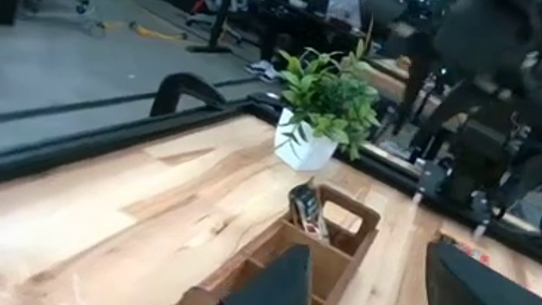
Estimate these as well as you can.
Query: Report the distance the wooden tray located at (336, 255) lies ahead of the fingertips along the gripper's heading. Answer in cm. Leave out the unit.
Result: 26
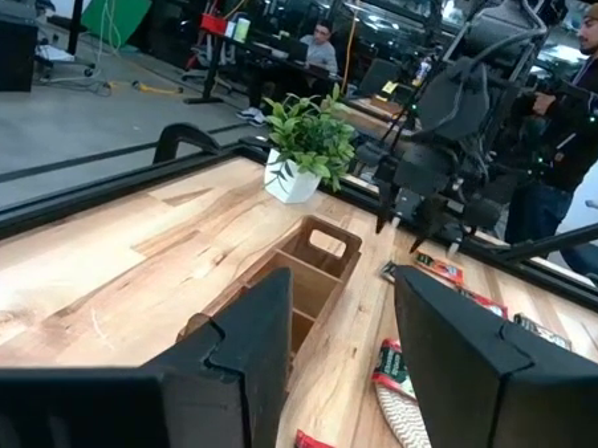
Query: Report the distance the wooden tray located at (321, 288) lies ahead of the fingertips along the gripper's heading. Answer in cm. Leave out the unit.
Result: 26
